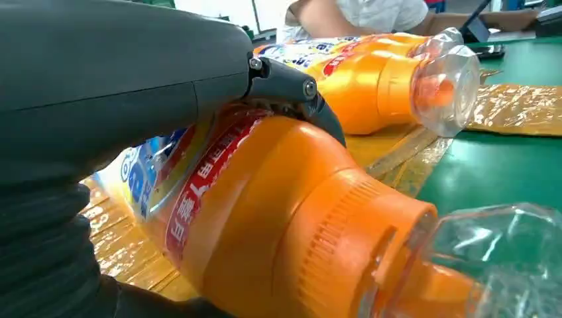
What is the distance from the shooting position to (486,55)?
457 mm
